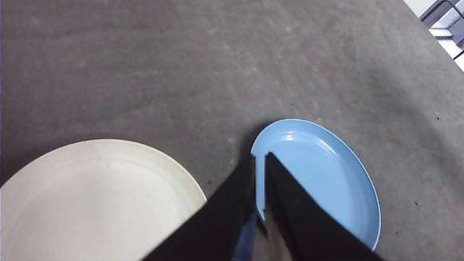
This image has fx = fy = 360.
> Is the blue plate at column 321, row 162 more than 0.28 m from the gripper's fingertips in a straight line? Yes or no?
Yes
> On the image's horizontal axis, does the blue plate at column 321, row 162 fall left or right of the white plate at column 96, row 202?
right
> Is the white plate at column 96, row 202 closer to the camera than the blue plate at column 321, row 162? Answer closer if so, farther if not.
closer
